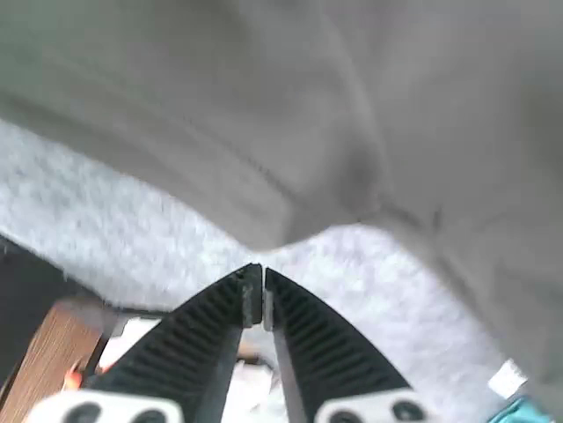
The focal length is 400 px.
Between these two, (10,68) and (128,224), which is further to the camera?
(128,224)

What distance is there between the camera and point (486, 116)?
0.117 m

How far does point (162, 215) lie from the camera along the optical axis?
0.170 m

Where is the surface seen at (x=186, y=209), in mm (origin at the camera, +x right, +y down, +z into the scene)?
(-43, -1, 165)

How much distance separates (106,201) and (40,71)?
0.190ft

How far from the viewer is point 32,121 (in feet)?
0.464

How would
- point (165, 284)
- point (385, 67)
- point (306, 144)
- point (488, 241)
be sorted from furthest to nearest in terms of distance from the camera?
1. point (165, 284)
2. point (488, 241)
3. point (306, 144)
4. point (385, 67)

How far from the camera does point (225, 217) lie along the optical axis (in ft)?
0.543

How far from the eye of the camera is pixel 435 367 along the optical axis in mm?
235

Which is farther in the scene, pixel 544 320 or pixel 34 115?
pixel 544 320

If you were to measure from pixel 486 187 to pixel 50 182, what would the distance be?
0.168 meters

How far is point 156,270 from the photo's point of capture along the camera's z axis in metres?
0.201

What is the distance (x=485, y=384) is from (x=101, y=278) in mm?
232

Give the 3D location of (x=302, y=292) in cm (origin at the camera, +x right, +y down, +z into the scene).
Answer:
(0.4, 2.4, 11.9)

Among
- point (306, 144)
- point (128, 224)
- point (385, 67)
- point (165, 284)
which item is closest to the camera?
point (385, 67)

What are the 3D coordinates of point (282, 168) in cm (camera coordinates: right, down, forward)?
(-0.3, -1.5, 14.2)

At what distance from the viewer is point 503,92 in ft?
0.363

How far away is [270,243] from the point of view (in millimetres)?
174

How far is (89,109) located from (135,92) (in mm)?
20

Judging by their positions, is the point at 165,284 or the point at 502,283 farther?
the point at 165,284

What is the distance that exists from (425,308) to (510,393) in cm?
10.9

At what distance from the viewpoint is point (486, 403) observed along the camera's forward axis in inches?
10.26
